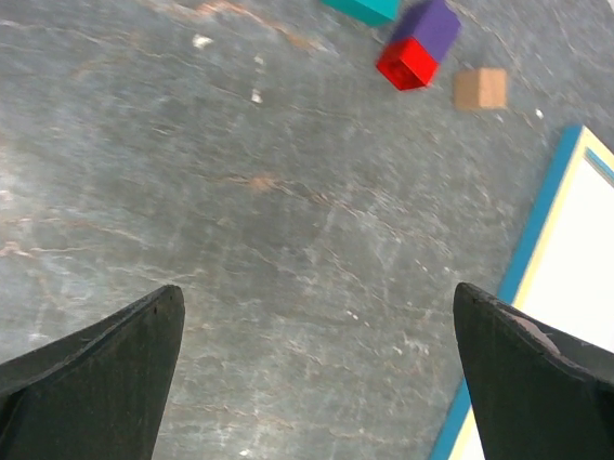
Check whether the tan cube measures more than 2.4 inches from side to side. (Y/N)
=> N
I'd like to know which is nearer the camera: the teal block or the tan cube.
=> teal block
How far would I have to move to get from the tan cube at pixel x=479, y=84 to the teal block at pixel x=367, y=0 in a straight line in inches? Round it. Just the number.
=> 5
